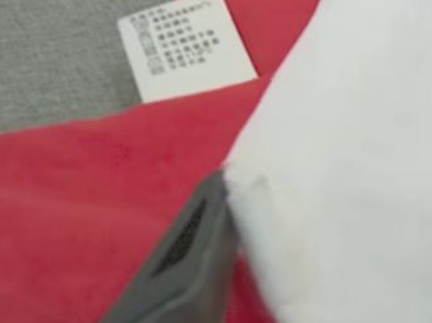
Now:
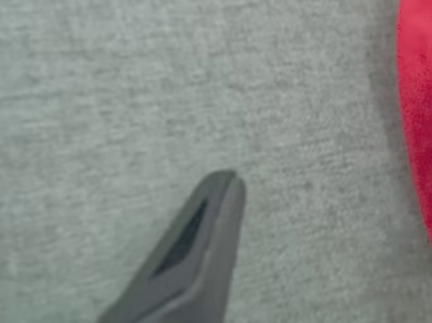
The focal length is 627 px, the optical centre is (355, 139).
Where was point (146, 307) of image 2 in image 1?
on the gripper
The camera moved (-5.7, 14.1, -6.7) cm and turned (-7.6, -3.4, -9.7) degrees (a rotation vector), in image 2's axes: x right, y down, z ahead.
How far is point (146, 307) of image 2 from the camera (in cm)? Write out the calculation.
Match in image 1: it moves with the camera, so can't triangulate
Depth by eye ~ 7.7 cm
